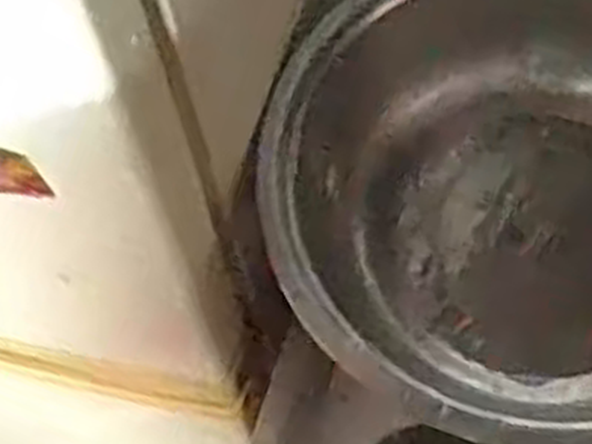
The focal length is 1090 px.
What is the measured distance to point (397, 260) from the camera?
717mm

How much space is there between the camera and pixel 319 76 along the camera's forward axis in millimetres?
685

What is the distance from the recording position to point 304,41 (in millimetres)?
686

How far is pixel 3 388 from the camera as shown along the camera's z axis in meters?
1.195

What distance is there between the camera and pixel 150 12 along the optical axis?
1.581 feet

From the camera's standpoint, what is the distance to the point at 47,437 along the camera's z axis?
123.6cm

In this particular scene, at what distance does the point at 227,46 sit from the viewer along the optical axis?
0.605m

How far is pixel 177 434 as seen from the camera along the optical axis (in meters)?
1.290

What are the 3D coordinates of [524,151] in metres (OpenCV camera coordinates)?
(0.155, -0.048, 0.725)

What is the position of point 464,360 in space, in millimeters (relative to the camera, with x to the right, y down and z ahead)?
(105, 85, 678)

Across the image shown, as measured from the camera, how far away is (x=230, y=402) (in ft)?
2.560

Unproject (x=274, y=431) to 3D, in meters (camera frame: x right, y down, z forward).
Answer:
(-0.012, 0.124, 0.669)
